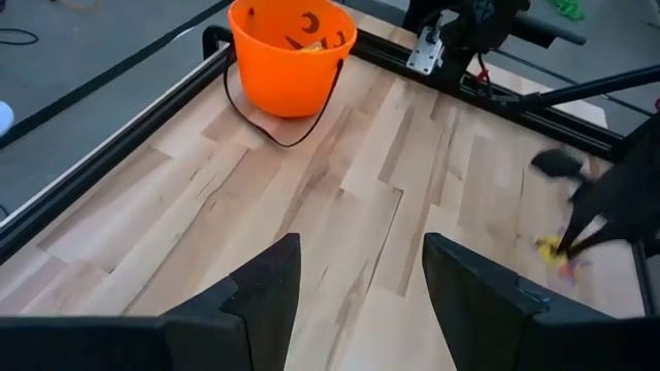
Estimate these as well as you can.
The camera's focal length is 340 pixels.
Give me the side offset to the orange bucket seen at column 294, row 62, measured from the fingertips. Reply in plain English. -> From here, 0.062 m to the left.
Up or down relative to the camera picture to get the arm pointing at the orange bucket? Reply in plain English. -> Move up in the image.
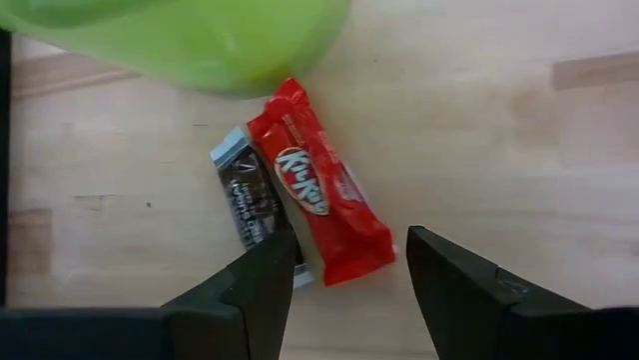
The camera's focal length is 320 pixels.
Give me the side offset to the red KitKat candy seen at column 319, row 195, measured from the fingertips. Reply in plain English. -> From here, 0.012 m to the left.
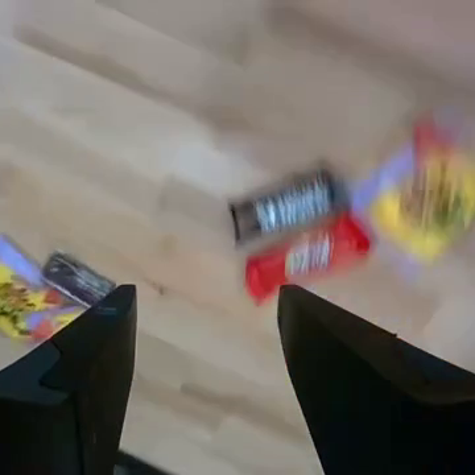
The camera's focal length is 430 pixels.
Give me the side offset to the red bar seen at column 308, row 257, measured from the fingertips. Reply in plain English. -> From here, 0.081 m to the right.
